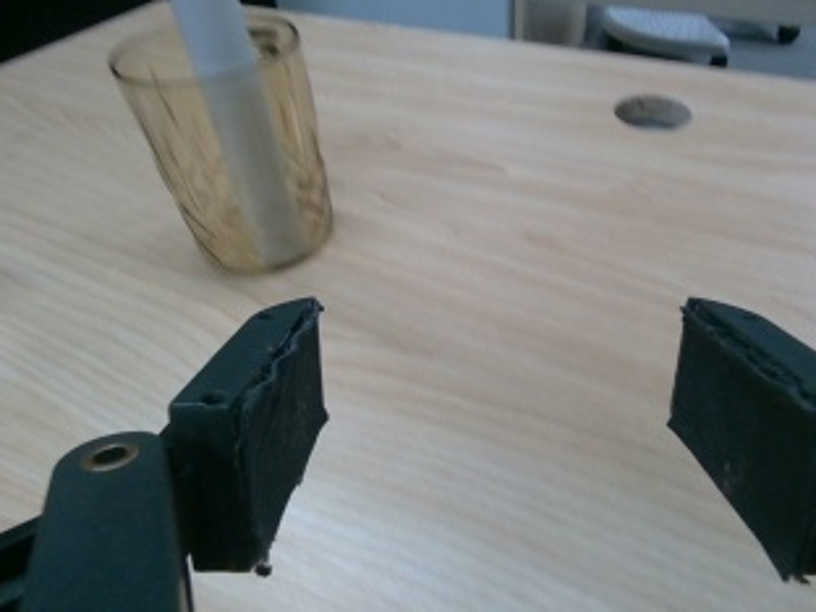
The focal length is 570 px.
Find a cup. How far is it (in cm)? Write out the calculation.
Pixel: (255, 218)
Opposite edges: (155, 161), (314, 126)
Size in the image = √((314 - 155)² + (161 - 126)²) = 163 px
Physical size ≈ 7.0 cm
Distance = focal length × physical size / size in the image = 570 × 7.0 / 163 = 24.5 cm
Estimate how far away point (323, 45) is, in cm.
49.0
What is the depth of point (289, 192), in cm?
26.2
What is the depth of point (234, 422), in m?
0.07
